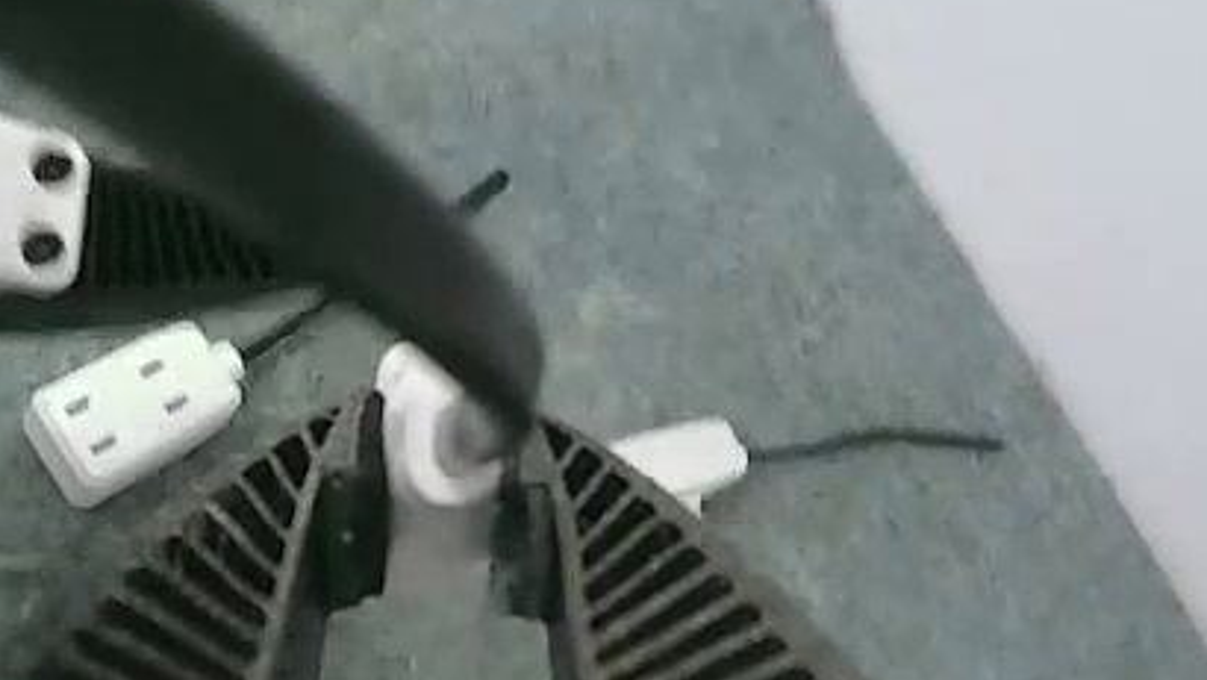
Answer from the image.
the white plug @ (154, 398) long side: 56 mm
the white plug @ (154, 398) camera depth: 347 mm
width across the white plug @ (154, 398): 32 mm
